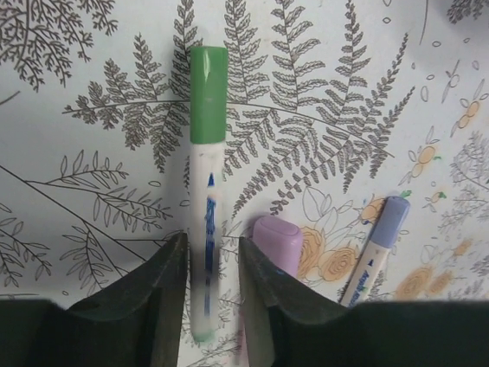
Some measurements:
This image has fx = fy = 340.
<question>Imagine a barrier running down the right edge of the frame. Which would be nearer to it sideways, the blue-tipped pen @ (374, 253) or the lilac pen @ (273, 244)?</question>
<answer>the blue-tipped pen</answer>
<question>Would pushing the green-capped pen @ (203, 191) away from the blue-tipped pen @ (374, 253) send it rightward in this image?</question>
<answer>no</answer>
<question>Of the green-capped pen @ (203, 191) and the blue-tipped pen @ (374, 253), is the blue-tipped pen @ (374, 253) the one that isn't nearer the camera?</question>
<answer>yes</answer>
